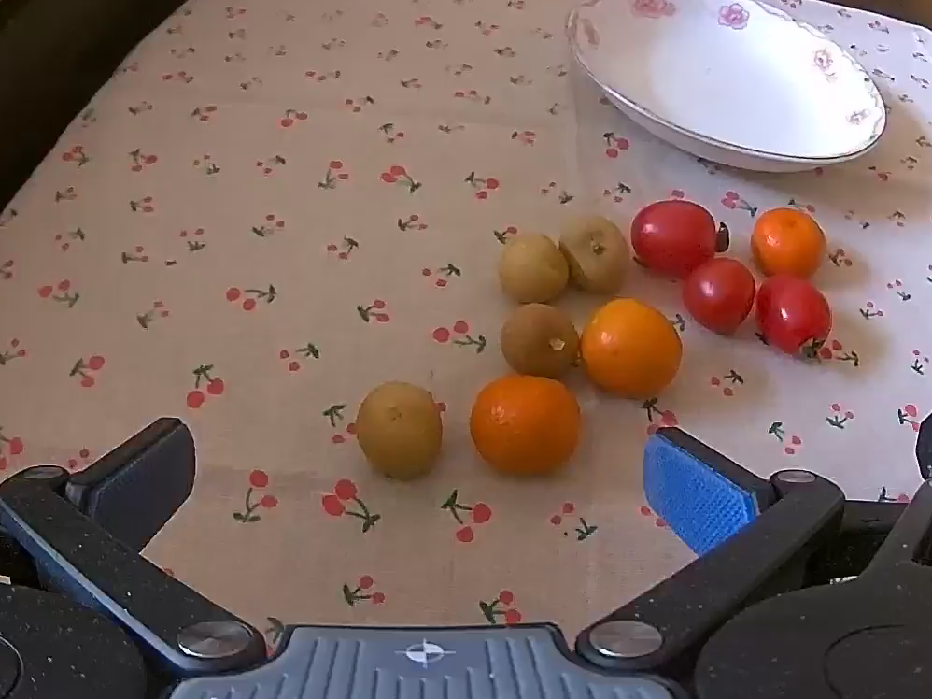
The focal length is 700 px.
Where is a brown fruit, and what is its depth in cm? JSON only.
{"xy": [399, 430], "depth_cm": 20.9}
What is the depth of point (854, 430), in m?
0.23
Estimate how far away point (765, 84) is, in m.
0.37
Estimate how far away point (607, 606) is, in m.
0.19
